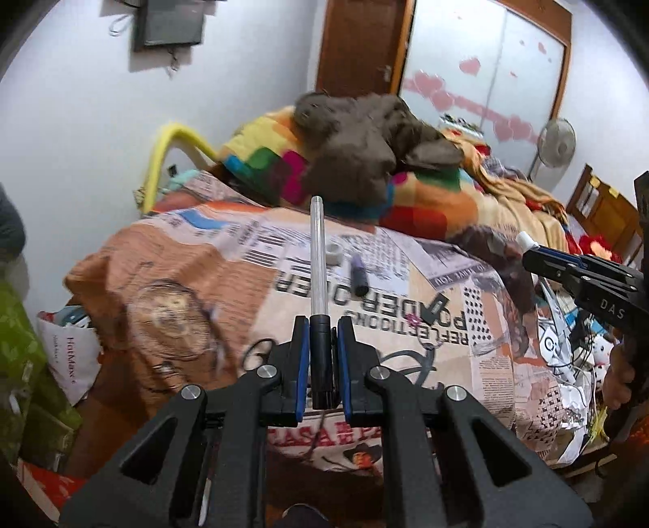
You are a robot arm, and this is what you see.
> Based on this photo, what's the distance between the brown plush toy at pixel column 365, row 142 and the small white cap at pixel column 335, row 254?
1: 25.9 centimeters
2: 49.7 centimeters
1
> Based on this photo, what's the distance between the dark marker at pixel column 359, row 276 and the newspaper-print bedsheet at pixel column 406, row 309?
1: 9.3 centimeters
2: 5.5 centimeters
1
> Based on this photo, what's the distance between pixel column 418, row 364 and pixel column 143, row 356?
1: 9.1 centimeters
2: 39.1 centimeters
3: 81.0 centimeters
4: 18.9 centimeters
2
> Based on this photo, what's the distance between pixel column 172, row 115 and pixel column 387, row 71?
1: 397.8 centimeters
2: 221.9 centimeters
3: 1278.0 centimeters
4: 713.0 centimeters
2
